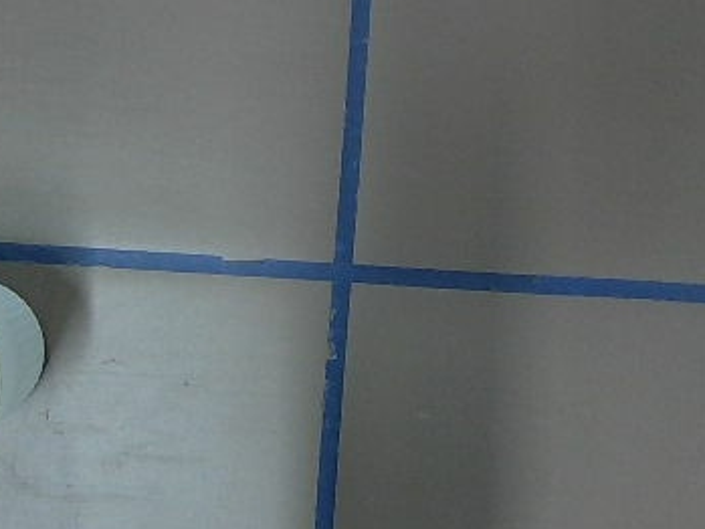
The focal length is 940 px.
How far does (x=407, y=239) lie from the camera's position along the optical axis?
1.639 ft

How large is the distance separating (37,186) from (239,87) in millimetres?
118

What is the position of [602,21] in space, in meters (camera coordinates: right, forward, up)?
(0.129, 0.501, 0.127)

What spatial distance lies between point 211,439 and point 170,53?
205 mm

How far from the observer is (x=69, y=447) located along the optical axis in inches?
19.34

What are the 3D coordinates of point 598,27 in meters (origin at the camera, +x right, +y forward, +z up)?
(0.127, 0.501, 0.124)

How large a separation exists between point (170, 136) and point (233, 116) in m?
0.035

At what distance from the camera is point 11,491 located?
0.490m

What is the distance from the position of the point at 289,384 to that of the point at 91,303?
0.373 ft

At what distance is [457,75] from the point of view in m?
0.496

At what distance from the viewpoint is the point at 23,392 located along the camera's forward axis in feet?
1.470

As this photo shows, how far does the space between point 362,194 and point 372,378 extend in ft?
0.321

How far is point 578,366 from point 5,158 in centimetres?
32.3

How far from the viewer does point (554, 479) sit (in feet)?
1.688

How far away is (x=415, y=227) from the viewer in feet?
1.638

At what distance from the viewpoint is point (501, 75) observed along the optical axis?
49.8 centimetres

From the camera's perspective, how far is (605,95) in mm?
504

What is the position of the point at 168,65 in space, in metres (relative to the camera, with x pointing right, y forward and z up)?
(-0.096, 0.482, 0.104)
